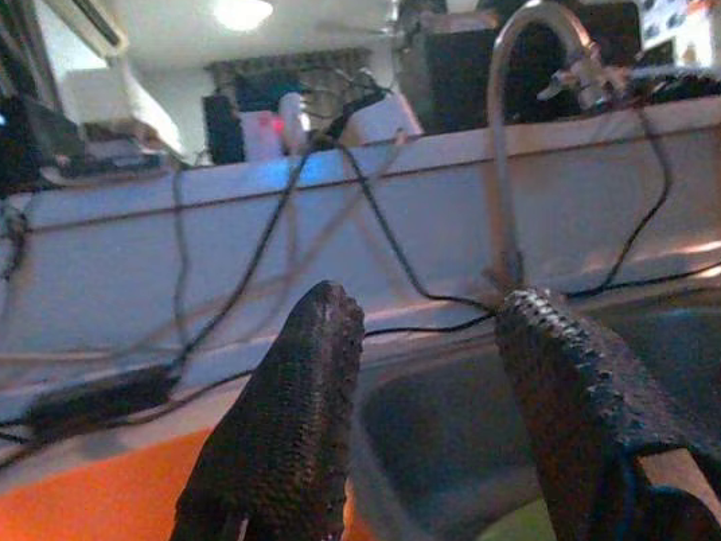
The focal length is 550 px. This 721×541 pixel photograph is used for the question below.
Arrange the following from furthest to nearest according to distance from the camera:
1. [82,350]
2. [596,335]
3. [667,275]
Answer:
[667,275] > [82,350] > [596,335]

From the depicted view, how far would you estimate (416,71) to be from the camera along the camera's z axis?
0.787m

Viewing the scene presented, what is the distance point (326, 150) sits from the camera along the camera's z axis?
615 millimetres

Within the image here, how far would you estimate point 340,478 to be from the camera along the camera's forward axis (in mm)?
69

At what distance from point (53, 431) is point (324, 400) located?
550 mm

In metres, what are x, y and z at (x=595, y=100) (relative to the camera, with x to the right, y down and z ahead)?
(0.191, -0.138, 0.425)

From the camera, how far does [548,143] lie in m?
0.647

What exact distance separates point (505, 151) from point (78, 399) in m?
0.522

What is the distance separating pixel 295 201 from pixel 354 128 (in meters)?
0.106

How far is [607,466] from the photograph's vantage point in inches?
2.36

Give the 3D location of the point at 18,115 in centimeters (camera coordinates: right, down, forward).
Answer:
(-36.9, -16.8, 60.1)

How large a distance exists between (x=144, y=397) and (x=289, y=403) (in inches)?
21.60

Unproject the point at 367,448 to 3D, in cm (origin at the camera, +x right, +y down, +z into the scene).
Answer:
(0.6, 13.4, 40.5)

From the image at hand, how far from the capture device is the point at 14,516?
0.275 metres

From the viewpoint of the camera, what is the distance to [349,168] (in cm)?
61.5

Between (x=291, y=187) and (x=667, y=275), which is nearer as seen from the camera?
(x=291, y=187)

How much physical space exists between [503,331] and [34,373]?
636 millimetres

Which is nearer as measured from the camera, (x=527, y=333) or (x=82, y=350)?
(x=527, y=333)

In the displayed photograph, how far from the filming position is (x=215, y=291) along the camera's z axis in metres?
0.618

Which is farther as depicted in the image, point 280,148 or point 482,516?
point 280,148

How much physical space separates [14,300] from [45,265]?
0.049m

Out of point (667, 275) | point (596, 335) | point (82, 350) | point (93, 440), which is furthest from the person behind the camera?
point (667, 275)

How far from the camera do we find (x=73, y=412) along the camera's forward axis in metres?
0.543
